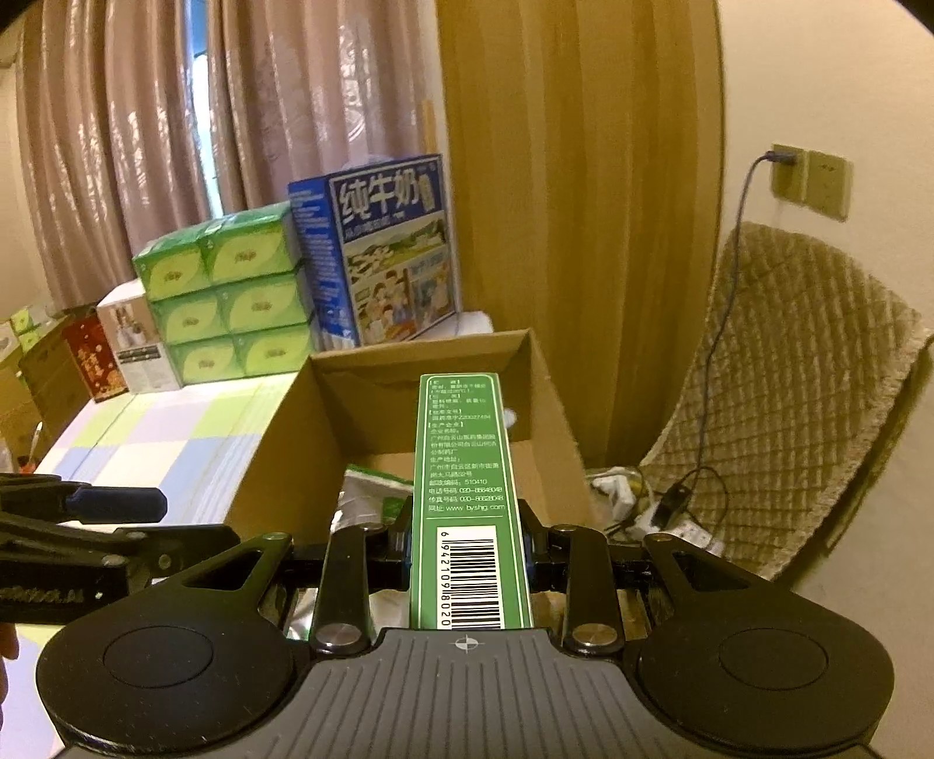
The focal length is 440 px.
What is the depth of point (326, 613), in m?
0.062
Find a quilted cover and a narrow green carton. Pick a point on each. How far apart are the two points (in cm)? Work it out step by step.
Quilted cover: pixel (818, 349), depth ~ 42.6 cm
Narrow green carton: pixel (468, 557), depth ~ 9.8 cm
Gap across the image ~ 47.0 cm
Depth gap = 42.6 - 9.8 = 32.8 cm
Straight-line distance = sqrt(gap across the image**2 + depth gap**2) = sqrt(47.0**2 + 32.8**2) = 57.3 cm
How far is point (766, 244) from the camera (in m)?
0.504
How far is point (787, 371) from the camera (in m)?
0.492
